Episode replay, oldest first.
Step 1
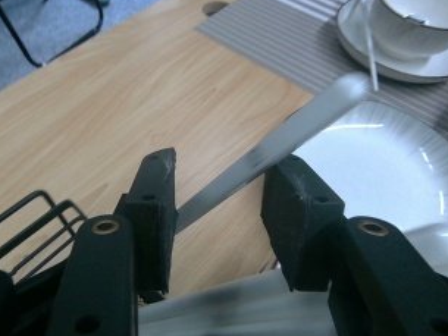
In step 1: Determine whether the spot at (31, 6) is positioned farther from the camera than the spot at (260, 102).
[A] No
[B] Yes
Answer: B
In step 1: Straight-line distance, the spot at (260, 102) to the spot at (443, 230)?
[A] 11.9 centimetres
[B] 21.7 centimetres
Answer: B
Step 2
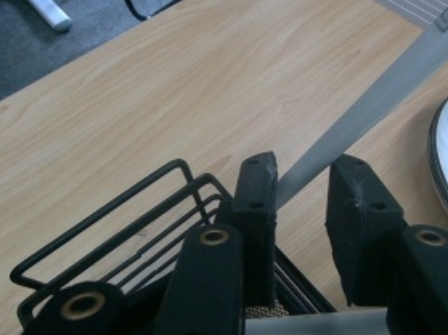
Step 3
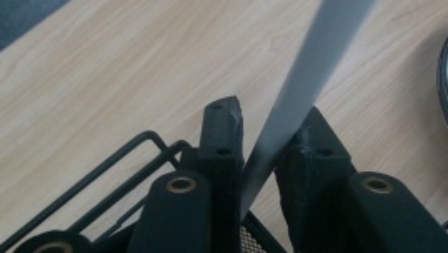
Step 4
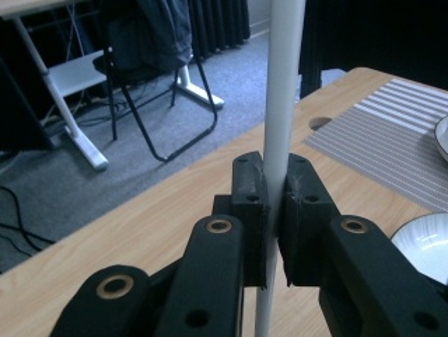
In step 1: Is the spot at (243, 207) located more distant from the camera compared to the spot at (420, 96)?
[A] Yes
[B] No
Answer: B
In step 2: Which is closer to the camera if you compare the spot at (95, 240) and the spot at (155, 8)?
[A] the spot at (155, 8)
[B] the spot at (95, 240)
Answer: B
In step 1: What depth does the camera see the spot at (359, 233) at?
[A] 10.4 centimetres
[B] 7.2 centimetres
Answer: B
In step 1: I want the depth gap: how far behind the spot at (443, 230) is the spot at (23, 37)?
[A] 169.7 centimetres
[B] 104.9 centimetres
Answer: B
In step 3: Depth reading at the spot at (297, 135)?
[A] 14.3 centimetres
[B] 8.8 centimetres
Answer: B
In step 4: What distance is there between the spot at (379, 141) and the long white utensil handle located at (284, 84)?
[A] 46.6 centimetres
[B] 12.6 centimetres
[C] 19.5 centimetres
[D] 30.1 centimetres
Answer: A
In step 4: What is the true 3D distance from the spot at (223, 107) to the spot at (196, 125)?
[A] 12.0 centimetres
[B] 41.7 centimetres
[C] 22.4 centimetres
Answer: C
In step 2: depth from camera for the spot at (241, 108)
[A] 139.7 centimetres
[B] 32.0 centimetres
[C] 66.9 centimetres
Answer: B
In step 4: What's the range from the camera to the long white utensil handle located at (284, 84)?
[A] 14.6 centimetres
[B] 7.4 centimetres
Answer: B
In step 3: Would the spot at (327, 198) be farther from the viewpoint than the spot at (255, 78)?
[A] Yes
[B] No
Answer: B
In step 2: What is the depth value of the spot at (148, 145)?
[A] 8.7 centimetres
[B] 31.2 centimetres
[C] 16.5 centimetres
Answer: B
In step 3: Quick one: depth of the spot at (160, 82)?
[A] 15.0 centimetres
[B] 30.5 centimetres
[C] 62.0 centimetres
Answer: B
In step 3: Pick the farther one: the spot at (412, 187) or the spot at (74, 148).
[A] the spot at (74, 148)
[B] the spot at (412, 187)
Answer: A
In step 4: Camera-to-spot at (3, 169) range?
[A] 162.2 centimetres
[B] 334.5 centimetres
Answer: A
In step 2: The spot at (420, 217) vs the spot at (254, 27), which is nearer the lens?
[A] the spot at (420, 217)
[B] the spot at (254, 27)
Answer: A
